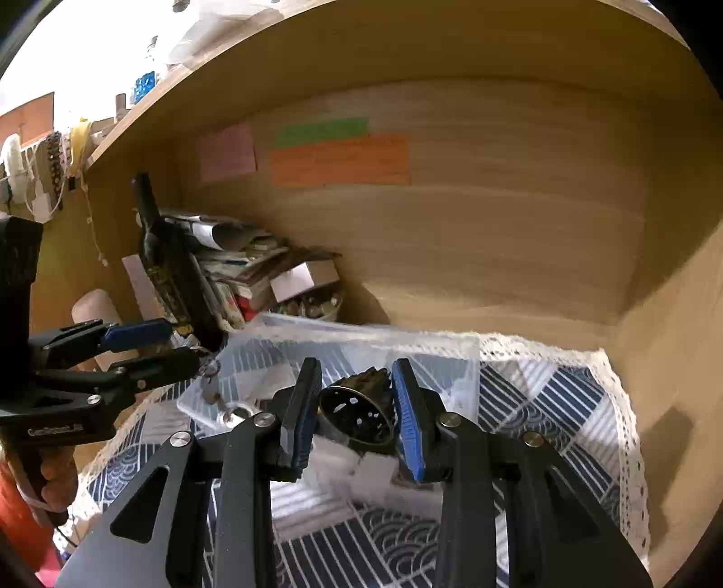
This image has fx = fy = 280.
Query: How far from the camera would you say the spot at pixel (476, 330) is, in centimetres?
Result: ~37.6cm
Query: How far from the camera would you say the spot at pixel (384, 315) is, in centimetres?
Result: ~43.1cm
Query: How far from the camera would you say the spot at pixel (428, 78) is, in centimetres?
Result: ~23.0cm
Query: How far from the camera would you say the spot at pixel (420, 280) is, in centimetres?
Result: ~37.7cm
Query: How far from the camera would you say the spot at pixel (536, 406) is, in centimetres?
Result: ~24.6cm
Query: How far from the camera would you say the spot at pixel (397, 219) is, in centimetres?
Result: ~34.5cm
